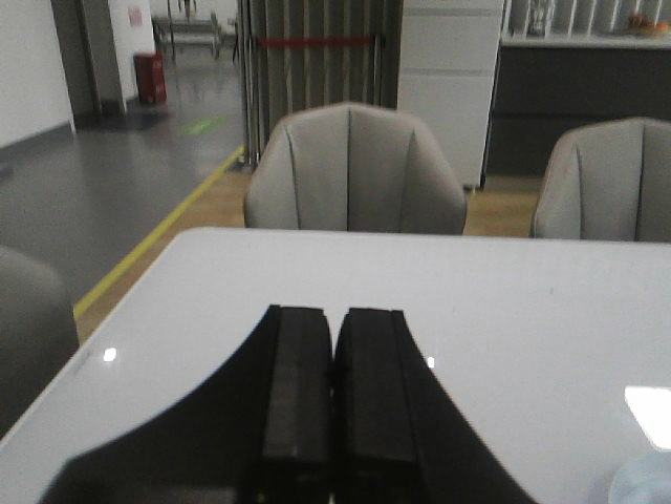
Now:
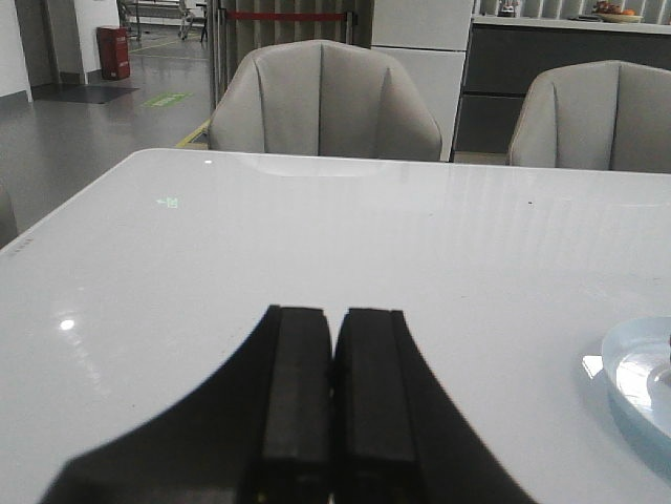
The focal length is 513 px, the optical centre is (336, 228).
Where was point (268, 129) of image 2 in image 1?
[300, 197]
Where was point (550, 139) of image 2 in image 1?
[575, 202]
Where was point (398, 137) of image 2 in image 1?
[425, 199]
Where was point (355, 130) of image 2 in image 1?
[383, 192]
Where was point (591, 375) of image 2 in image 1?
out of view
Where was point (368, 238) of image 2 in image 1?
hidden
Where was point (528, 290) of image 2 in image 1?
[546, 406]
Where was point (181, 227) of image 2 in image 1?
[223, 330]
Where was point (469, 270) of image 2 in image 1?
[489, 380]
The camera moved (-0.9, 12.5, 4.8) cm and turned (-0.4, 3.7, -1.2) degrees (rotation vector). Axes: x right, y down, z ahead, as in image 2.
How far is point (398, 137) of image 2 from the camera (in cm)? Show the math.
Same point in image 1: (425, 199)
Lens distortion: small
With the camera's turn undone = (425, 199) rotated by (0.4, -3.7, 1.2) degrees = (392, 197)
Parallax in y = 197 - 137 = 60 px
Pixels from centre = 197 - 228 = -31 px
Depth = (focal length * move down - pixels from centre * move ahead) / parallax = (513 * 12.5 - (-31) * 4.8) / 60 = (6412.5 - (-148.8)) / 60 = 6561.3 / 60 = 109.4 cm
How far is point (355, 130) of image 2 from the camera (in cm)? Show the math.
Same point in image 1: (383, 192)
Lens distortion: small
With the camera's turn undone = (383, 192) rotated by (0.4, -3.7, 1.2) degrees = (351, 189)
Parallax in y = 189 - 130 = 59 px
Pixels from centre = 189 - 228 = -39 px
Depth = (focal length * move down - pixels from centre * move ahead) / parallax = (513 * 12.5 - (-39) * 4.8) / 59 = (6412.5 - (-187.2)) / 59 = 6599.7 / 59 = 111.9 cm
